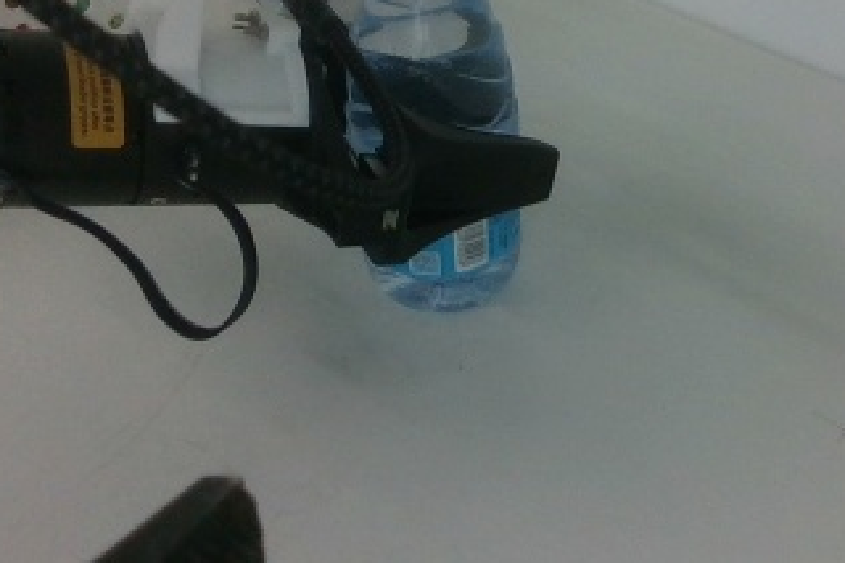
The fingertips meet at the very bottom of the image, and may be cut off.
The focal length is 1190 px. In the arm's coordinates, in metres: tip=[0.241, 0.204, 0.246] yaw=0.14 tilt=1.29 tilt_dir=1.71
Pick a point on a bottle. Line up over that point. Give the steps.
Bottle: at (423, 1)
Going straight down, the gripper lands: below the picture
Offset right in the picture ≈ -0.052 m
Offset up in the picture ≈ 0.287 m
Picture right, in the arm's axes = (cos(yaw), sin(yaw)) = (cos(0.14), sin(0.14)) = (0.990, 0.140)
Picture up, in the arm's axes = (-sin(yaw), cos(yaw)) = (-0.140, 0.990)
Move = offset right × picture right + offset up × picture up = -0.052 × (0.990, 0.140) + 0.287 × (-0.140, 0.990) = (-0.092, 0.277) m
New position = tip + move = (0.241, 0.204) + (-0.092, 0.277) = (0.149, 0.481) m
Length of the move = √((-0.092)² + 0.277²) = 0.292 m
Lined up to begin with (within 0.02 m)? 0.292 ≥ 0.02, so no
